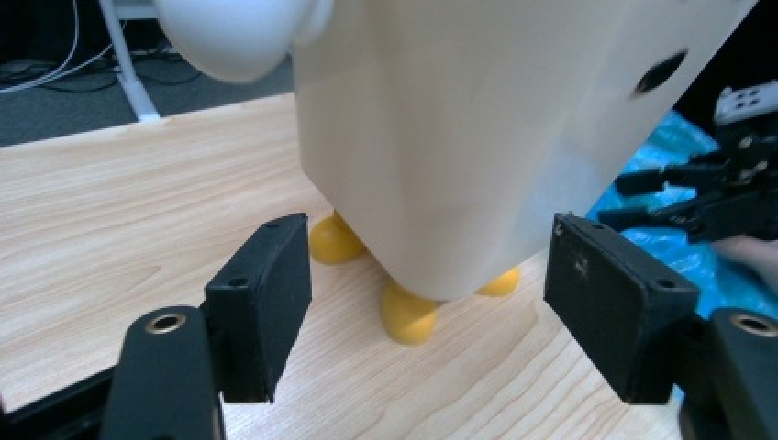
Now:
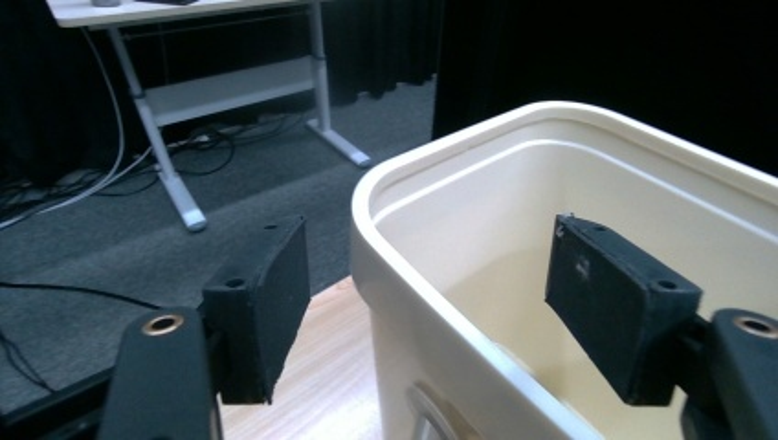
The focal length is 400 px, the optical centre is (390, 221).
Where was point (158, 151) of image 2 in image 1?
[118, 50]
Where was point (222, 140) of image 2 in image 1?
hidden
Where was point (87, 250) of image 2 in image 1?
[24, 138]
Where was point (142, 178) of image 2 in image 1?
[98, 78]
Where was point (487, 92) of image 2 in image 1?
hidden
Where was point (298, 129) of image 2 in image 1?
hidden
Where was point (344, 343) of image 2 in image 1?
[279, 139]
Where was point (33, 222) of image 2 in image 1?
out of view
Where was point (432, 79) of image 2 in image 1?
hidden
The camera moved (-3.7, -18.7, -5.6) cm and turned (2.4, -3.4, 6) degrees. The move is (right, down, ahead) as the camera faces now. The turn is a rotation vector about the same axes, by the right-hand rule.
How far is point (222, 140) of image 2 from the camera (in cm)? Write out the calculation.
In image 1: hidden, so can't triangulate
Depth ≈ 191.4 cm
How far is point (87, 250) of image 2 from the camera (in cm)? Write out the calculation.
In image 1: (24, 138)
Lens distortion: small
With the camera's turn undone = (24, 138) rotated by (-2.4, 3.4, -6) degrees = (62, 194)
Parallax in y = 194 − 250 = -56 px
Pixels from centre = 194 − 221 = -27 px
Depth = (focal length × move down − pixels from centre × move ahead) ÷ parallax = (400 × (-18.7) − (-27) × (-5.6)) ÷ (-56) = (-7480 − 151.2) ÷ (-56) = -7631.2 ÷ (-56) = 136.3 cm
